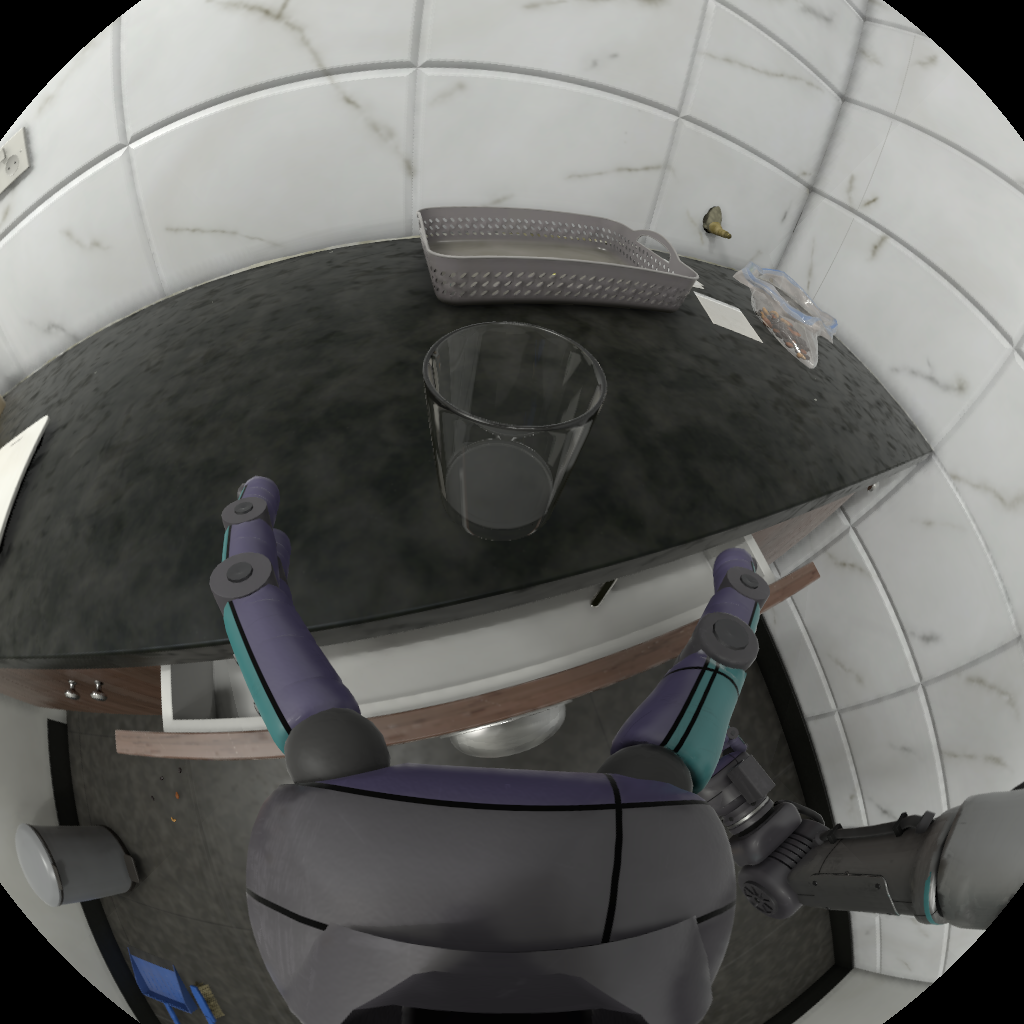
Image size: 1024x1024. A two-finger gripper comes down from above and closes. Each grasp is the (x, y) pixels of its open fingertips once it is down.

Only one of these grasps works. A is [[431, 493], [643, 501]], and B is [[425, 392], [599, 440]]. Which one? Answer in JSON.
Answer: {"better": "B", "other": "slips"}

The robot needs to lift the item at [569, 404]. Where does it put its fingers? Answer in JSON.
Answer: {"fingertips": [[418, 405], [600, 431]]}

